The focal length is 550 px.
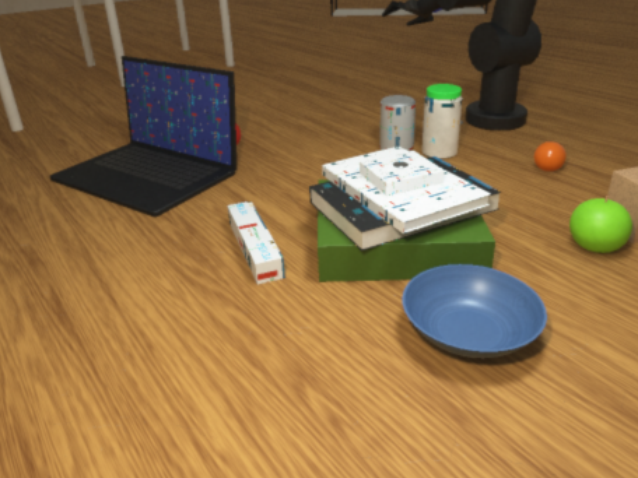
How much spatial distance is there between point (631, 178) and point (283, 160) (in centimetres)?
65.3

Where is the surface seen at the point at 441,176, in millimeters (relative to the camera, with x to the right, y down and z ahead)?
(176, -90, 791)

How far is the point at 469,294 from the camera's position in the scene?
0.72m

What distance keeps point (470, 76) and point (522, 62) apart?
1.588 feet

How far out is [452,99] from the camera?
108.0cm

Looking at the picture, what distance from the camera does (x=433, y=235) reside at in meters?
0.77

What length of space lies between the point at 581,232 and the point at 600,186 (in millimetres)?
267

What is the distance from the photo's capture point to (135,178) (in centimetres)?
108.7

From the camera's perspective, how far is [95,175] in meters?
1.11

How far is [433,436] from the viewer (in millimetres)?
554

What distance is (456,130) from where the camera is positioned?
111.8 cm

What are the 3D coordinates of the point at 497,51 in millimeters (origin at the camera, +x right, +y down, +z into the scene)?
(390, -412, 1184)

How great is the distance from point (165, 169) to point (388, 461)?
30.69 inches

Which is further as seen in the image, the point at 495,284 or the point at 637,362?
the point at 495,284

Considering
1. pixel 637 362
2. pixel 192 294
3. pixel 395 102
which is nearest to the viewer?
pixel 637 362

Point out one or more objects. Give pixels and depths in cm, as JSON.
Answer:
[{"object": "laptop", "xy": [165, 139], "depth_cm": 118.9}, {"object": "book", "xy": [410, 201], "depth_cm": 75.3}]

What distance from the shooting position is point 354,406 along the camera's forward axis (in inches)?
23.23

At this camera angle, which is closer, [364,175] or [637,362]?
[637,362]
